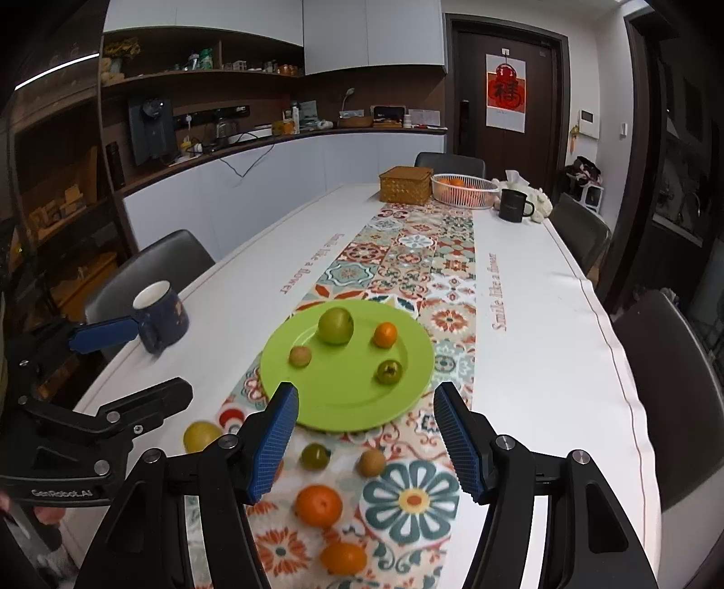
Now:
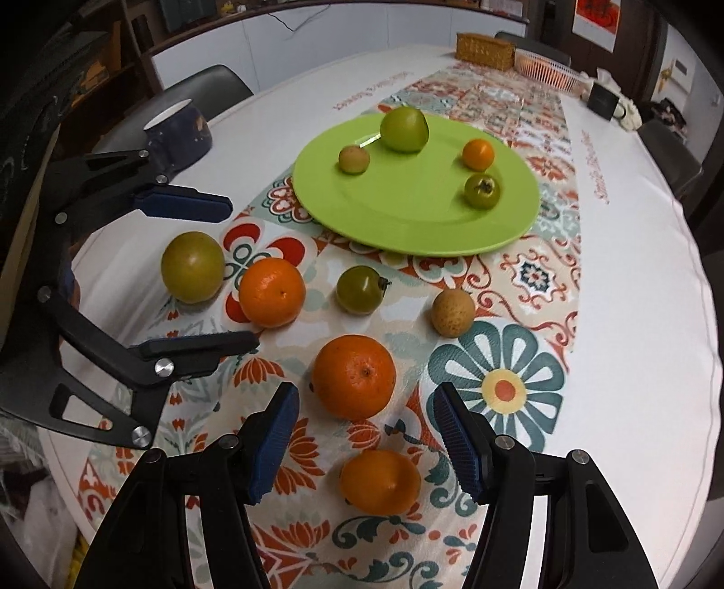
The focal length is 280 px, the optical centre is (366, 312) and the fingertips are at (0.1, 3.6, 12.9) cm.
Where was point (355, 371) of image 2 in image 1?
[318, 503]
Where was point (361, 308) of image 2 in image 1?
[318, 467]
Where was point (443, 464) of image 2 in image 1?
[382, 546]
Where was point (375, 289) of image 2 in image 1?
[324, 457]
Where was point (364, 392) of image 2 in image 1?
[325, 514]
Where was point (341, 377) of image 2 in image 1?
[311, 507]
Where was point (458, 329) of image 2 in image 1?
[378, 471]
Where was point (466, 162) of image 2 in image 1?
[377, 344]
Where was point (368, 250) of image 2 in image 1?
[317, 429]
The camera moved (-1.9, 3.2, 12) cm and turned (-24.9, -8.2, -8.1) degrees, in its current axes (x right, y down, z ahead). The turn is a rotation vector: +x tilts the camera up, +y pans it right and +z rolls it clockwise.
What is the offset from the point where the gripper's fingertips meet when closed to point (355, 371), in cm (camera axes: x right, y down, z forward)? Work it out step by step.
Match in image 1: (318, 503)
Lens distortion: too large to triangulate
Depth by eye ≈ 12.1 cm
Right of the camera = (x - centre x) * depth / focal length = (355 - 366) * 12.1 / 280 = -0.5 cm
Down from the camera = (y - centre y) * depth / focal length = (371 - 312) * 12.1 / 280 = 2.5 cm
From the fingertips = (right, down, depth) - fingertips = (-0.5, 2.5, 12.1) - (0.1, 3.6, 12.9) = (-0.6, -1.1, -0.8) cm
Between the fingers? maybe
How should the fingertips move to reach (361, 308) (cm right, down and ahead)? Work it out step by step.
Match in image 1: (318, 467)
Lens distortion: too large to triangulate
Depth by eye ≈ 15.8 cm
Right of the camera = (x - centre x) * depth / focal length = (361 - 366) * 15.8 / 280 = -0.3 cm
Down from the camera = (y - centre y) * depth / focal length = (308 - 312) * 15.8 / 280 = -0.2 cm
From the fingertips = (right, down, depth) - fingertips = (-0.3, -0.2, 15.8) - (0.1, 3.6, 12.9) = (-0.4, -3.8, 2.9) cm
Between the fingers? no
